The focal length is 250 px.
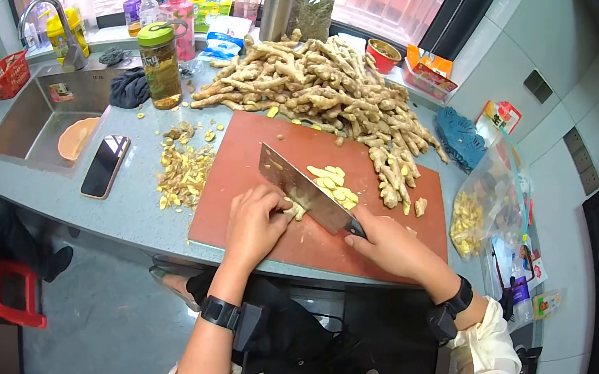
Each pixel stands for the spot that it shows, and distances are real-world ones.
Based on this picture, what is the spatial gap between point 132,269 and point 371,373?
3.911 feet

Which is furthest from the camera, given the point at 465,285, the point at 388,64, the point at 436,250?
the point at 388,64

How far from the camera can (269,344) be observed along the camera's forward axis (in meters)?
0.45

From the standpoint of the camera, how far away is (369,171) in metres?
0.52

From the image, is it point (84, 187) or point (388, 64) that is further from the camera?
point (388, 64)

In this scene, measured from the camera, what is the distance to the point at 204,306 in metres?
0.29

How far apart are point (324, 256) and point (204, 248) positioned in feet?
0.66

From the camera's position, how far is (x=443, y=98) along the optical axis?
731 mm

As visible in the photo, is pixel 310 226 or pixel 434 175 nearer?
pixel 310 226

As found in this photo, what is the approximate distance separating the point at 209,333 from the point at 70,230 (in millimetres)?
1246

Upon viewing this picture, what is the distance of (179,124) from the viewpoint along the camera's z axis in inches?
18.42

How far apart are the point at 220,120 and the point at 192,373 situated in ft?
1.59

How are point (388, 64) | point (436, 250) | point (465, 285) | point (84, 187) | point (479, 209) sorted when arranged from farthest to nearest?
point (388, 64) > point (479, 209) > point (436, 250) > point (84, 187) > point (465, 285)

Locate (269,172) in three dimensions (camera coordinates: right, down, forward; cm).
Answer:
(-5.2, -2.4, 42.4)

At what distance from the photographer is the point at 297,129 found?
20.94 inches

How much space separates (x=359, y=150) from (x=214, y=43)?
0.49 metres

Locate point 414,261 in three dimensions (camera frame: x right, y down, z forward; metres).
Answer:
(0.151, 0.094, 0.287)

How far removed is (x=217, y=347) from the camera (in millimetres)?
268

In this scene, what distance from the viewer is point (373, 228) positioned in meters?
0.32

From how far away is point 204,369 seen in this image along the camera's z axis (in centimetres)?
24.7

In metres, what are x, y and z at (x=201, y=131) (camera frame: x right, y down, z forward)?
(-0.203, -0.119, 0.483)

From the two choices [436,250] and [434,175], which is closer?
[436,250]

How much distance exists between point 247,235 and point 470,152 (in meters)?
0.81
